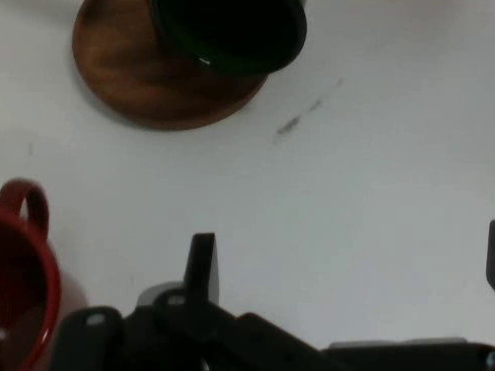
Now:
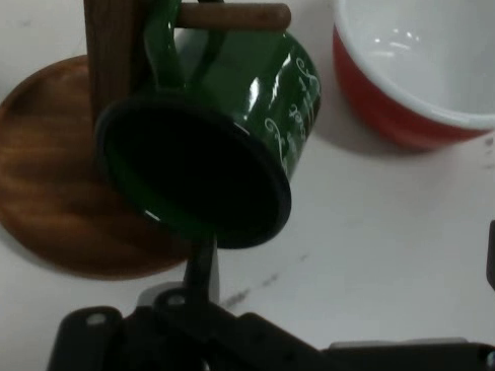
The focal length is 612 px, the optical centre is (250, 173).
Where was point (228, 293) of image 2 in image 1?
[284, 118]
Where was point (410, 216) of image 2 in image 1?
[426, 30]
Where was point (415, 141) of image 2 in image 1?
out of view
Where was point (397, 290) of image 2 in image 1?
[422, 89]
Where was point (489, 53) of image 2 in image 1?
out of view
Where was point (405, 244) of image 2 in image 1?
[425, 53]
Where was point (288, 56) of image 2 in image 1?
out of view
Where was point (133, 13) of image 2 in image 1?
out of view
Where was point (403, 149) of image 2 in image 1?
out of view
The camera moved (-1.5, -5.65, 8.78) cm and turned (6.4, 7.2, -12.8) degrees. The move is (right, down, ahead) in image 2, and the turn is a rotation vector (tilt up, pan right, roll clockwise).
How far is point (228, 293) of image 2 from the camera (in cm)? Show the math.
Match in image 1: (284, 118)
Lens distortion: small
With the camera's turn undone = (284, 118) rotated by (-6.4, -7.2, 12.8) degrees = (211, 186)
Parallax in y = 186 − 293 = -107 px
Pixels from centre = 186 − 173 = 13 px
Depth = (focal length × move down − pixels from centre × move ahead) / parallax = (612 × (-5.65) − 13 × 8.78) / (-107) = (-3457.8 − 114.14) / (-107) = -3571.94 / (-107) = 33.4 cm
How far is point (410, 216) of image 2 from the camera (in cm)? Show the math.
Match in image 1: (426, 30)
Lens distortion: small
With the camera's turn undone = (426, 30) rotated by (-6.4, -7.2, 12.8) degrees = (362, 135)
Parallax in y = 135 − 216 = -81 px
Pixels from centre = 135 − 173 = -38 px
Depth = (focal length × move down − pixels from centre × move ahead) / parallax = (612 × (-5.65) − (-38) × 8.78) / (-81) = (-3457.8 − (-333.64)) / (-81) = -3124.16 / (-81) = 38.6 cm
